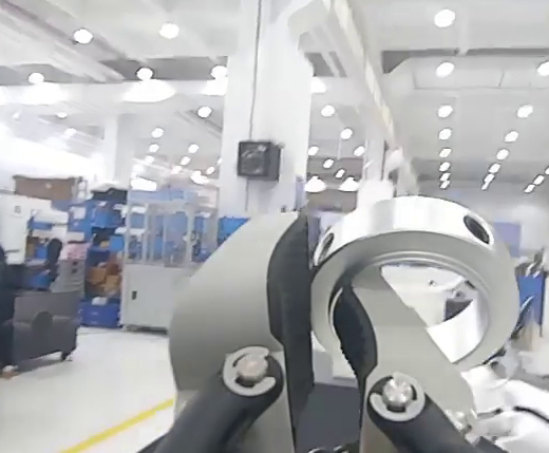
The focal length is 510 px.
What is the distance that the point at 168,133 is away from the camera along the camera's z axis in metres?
7.814

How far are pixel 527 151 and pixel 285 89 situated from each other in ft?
13.579

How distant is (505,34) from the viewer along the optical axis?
6135 millimetres

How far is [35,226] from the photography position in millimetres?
5375

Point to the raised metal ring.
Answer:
[422, 278]

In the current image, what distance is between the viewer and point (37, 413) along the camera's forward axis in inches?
133.13

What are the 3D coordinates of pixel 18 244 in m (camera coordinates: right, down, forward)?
(-2.306, 0.167, 4.754)

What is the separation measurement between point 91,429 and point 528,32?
6288 millimetres

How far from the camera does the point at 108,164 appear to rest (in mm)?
7721

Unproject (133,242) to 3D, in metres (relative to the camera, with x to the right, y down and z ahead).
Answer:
(-1.769, 0.208, 6.579)

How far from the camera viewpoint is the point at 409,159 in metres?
7.728

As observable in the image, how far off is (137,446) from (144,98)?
5.841m

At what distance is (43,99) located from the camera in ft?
25.273

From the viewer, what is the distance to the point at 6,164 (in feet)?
25.092
